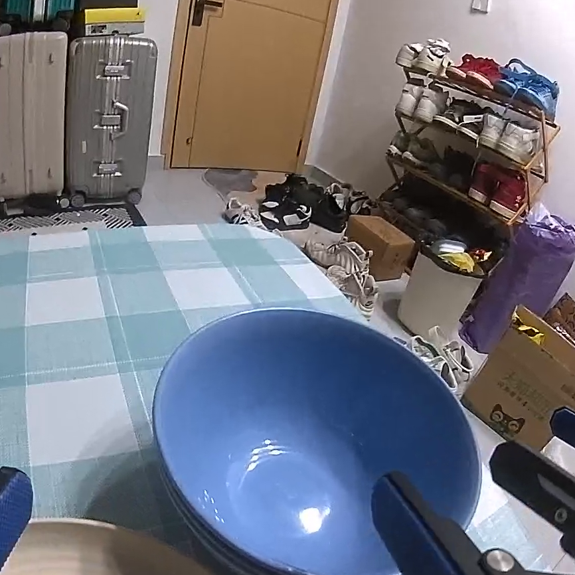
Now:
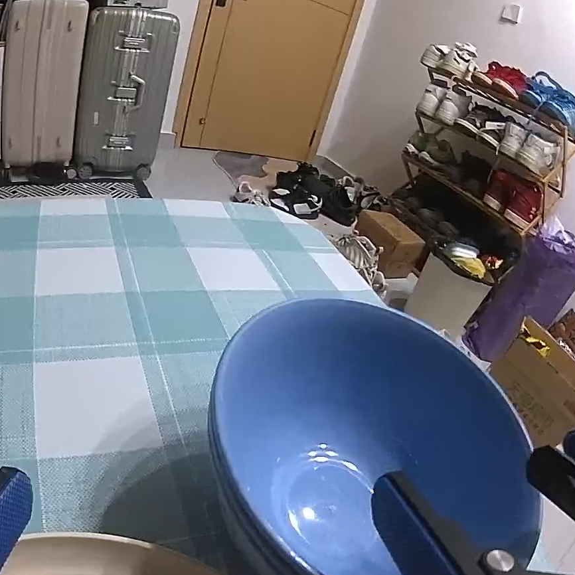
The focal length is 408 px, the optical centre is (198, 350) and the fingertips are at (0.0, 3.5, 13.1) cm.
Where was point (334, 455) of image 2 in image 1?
[285, 450]
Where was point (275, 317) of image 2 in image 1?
[221, 328]
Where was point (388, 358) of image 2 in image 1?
[330, 359]
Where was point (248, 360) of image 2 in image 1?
[191, 368]
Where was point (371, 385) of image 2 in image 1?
[320, 382]
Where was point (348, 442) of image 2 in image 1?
[298, 437]
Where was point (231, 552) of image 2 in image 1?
[193, 540]
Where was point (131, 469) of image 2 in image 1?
[112, 470]
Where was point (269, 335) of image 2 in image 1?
[213, 345]
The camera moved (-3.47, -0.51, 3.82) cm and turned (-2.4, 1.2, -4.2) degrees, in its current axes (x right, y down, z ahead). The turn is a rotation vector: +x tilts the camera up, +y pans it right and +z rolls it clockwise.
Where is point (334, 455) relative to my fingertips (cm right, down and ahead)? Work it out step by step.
In image 1: (285, 450)
Lens distortion: too large to triangulate
Estimated depth: about 25.5 cm
Right of the camera: about 9.1 cm
Down from the camera: about 7.0 cm
Offset = (right, down, depth) - fingertips = (9.1, 7.0, 25.5) - (0.0, 3.5, 13.1) = (9.1, 3.5, 12.4) cm
Would the fingertips close on that exact spot? no
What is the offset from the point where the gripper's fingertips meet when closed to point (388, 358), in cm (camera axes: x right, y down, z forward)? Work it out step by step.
In image 1: (330, 359)
Lens distortion: too large to triangulate
Estimated depth: about 25.3 cm
Right of the camera: about 12.8 cm
Down from the camera: about 0.5 cm
Offset = (right, down, depth) - fingertips = (12.8, 0.5, 25.3) - (0.0, 3.5, 13.1) = (12.8, -3.0, 12.2) cm
Would the fingertips close on that exact spot? no
